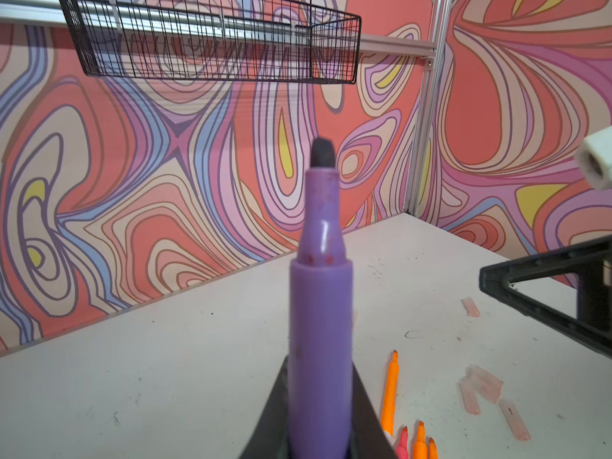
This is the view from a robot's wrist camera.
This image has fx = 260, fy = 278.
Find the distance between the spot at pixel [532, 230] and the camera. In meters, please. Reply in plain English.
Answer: The spot at pixel [532, 230] sits about 0.606 m away.
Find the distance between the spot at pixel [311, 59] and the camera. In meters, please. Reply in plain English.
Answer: The spot at pixel [311, 59] sits about 0.543 m away.
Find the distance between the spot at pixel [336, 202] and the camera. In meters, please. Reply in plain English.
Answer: The spot at pixel [336, 202] sits about 0.056 m away.
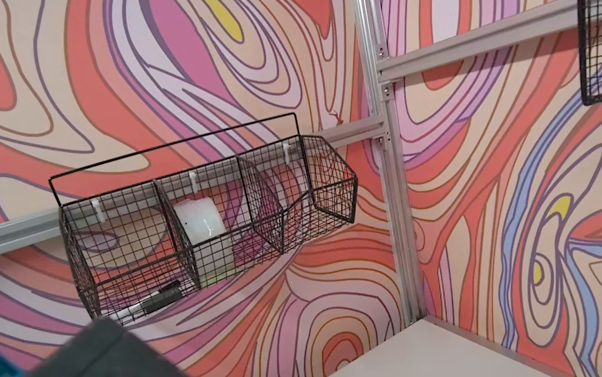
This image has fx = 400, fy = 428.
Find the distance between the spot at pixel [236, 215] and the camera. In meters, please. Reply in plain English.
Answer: The spot at pixel [236, 215] sits about 0.636 m away.
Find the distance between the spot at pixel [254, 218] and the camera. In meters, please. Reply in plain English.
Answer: The spot at pixel [254, 218] sits about 0.648 m away.
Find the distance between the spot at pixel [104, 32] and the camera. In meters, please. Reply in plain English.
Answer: The spot at pixel [104, 32] sits about 0.570 m away.
